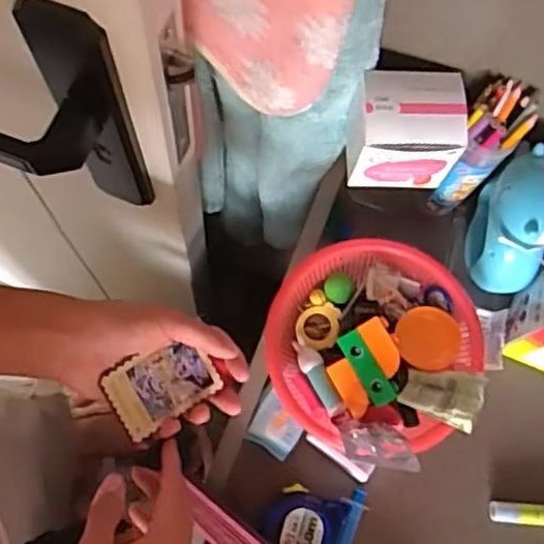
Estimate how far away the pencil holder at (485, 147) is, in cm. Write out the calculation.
Opposite edges: (525, 83), (433, 210)
Physical size: about 13.6 cm
Apparent size = sqrt((525 - 433)^2 + (210 - 83)^2) = 157 px
Focal length: about 690 px
Depth = focal length * physical size / apparent size = 690 * 13.6 / 157 = 59.8 cm
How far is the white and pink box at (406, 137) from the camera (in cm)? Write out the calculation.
Opposite edges: (348, 129), (467, 129)
Physical size: about 9.7 cm
Apparent size = 467 - 348 = 119 px
Depth = focal length * physical size / apparent size = 690 * 9.7 / 119 = 56.2 cm
